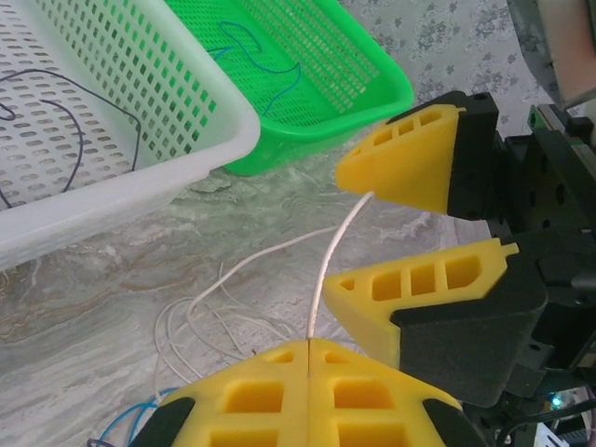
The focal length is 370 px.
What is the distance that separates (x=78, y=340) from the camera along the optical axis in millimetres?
221

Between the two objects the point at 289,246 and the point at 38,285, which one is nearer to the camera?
the point at 38,285

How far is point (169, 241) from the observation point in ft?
0.933

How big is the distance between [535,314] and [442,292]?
0.023 metres

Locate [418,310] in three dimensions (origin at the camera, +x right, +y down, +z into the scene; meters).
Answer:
(0.033, 0.024, 0.102)

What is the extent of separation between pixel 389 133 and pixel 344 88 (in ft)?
1.015

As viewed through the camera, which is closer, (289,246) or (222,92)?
(222,92)

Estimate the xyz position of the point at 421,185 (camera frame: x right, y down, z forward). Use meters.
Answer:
(0.060, -0.019, 0.183)

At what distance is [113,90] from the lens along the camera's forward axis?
31.0cm

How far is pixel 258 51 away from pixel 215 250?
0.311 meters

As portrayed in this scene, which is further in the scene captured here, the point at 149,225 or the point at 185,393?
the point at 149,225

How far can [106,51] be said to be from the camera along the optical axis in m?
0.300

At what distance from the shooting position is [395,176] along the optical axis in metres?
0.182

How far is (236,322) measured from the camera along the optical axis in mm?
273

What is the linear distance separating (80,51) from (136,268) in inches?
8.21

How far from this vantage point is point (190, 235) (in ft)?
0.970

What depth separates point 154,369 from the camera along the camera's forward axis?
23.2 centimetres
